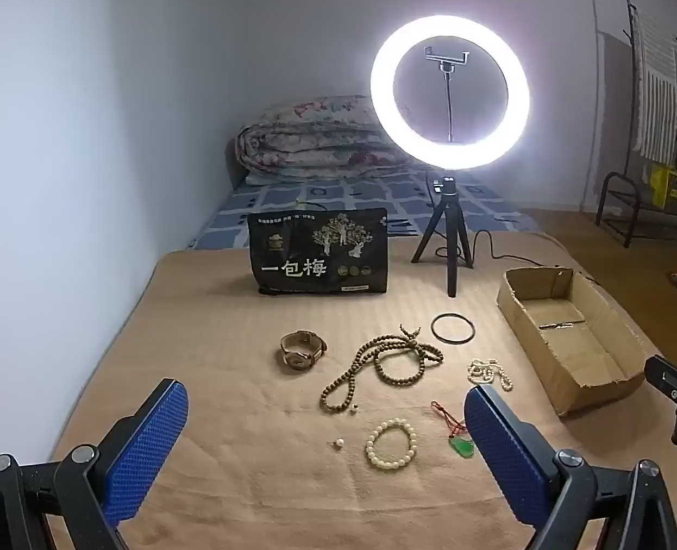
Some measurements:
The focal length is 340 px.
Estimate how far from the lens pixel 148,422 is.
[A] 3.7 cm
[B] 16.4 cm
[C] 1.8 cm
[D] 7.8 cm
D
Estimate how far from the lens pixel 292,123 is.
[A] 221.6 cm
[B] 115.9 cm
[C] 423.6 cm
B
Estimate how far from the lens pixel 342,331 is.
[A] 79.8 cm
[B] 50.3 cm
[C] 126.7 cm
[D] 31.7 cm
B
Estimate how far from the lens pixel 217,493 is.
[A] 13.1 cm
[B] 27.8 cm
B
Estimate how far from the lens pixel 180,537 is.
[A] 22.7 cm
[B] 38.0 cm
A
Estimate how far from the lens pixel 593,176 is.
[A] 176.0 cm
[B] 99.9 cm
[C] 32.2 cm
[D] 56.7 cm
A
